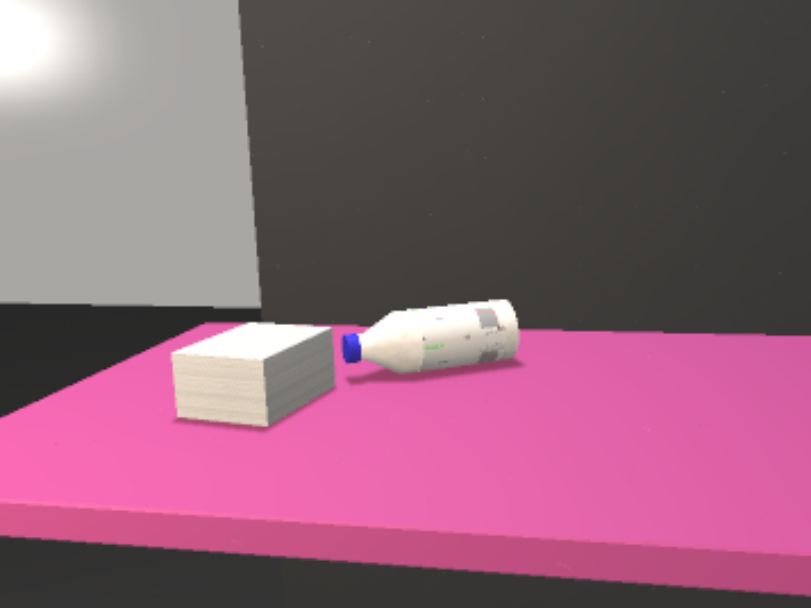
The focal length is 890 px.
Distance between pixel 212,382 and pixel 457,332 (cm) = 25.6
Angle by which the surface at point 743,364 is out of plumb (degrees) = 90
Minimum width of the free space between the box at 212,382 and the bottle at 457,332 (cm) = 1.6
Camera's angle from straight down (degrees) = 78
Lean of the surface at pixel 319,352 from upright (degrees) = 0
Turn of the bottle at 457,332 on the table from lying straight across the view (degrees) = 18
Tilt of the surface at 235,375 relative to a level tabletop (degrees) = 90
